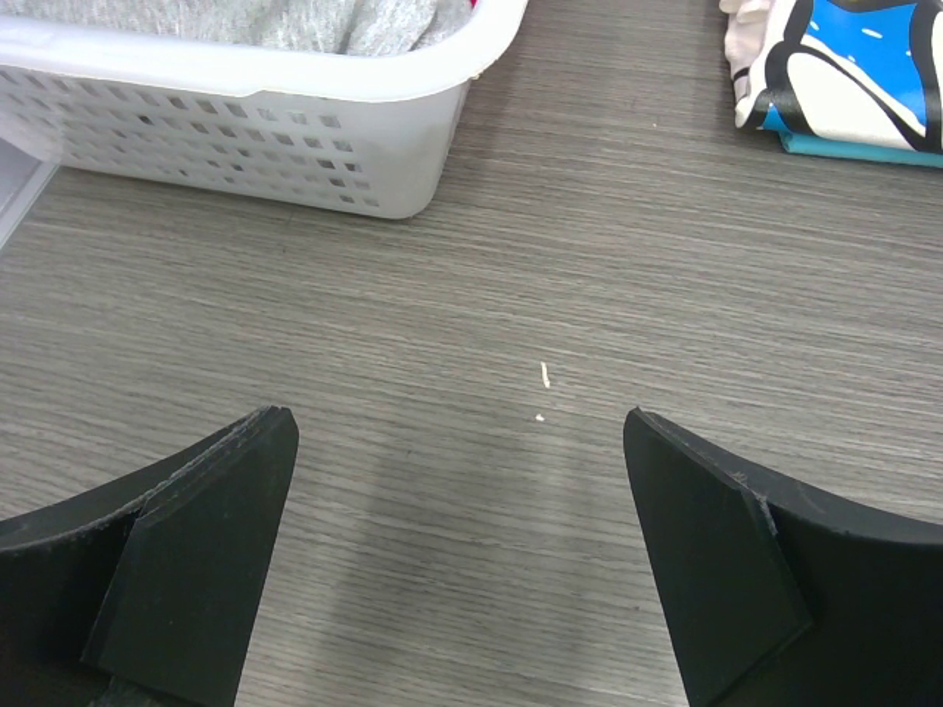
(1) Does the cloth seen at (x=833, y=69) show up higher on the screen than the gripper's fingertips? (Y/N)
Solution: Y
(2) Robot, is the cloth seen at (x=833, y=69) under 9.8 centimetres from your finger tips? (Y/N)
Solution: N
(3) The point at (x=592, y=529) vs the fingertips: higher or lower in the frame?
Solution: lower
